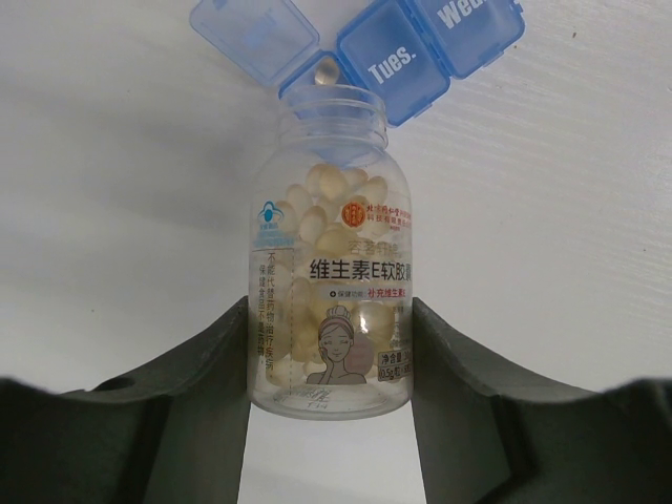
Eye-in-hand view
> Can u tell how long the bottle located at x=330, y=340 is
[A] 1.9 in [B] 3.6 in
B
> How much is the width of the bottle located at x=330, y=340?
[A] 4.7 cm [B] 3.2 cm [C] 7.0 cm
A
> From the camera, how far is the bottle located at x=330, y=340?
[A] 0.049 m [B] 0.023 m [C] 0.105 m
C
